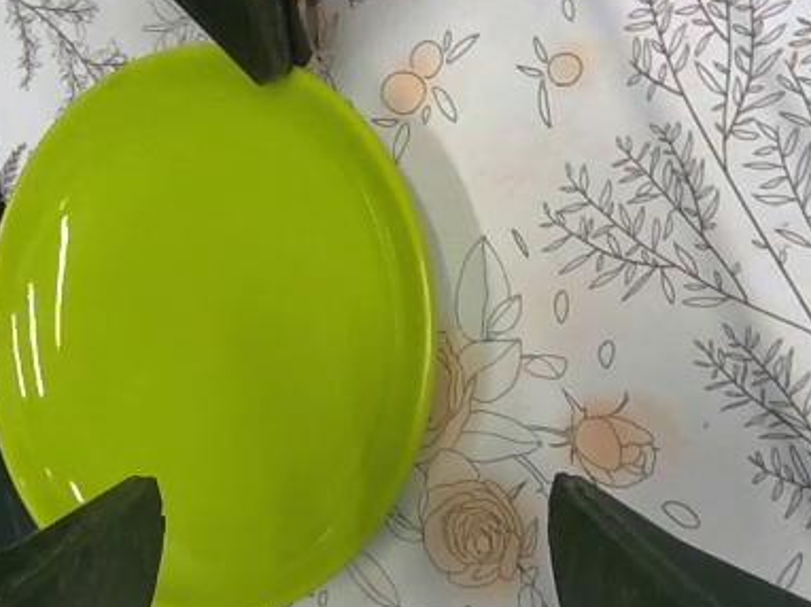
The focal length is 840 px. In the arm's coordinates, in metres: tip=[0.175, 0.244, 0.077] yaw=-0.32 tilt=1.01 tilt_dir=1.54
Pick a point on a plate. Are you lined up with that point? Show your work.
Plate: pixel (213, 317)
Where the gripper would land, going straight down: (465, 484)
Gap right in the picture ≈ -0.070 m
Gap up in the picture ≈ 0.045 m
Picture right, in the arm's axes = (cos(yaw), sin(yaw)) = (cos(-0.32), sin(-0.32)) = (0.949, -0.315)
Picture up, in the arm's axes = (-sin(yaw), cos(yaw)) = (0.315, 0.949)
Move = gap right · picture right + gap up · picture up = -0.070 · (0.949, -0.315) + 0.045 · (0.315, 0.949) = (-0.052, 0.065) m
Goal = tip + move = (0.175, 0.244) + (-0.052, 0.065) = (0.123, 0.309) m
Length of the move = √((-0.052)² + 0.065²) = 0.083 m
Lined up (within 0.02 m)? 0.083 ≥ 0.02, so no
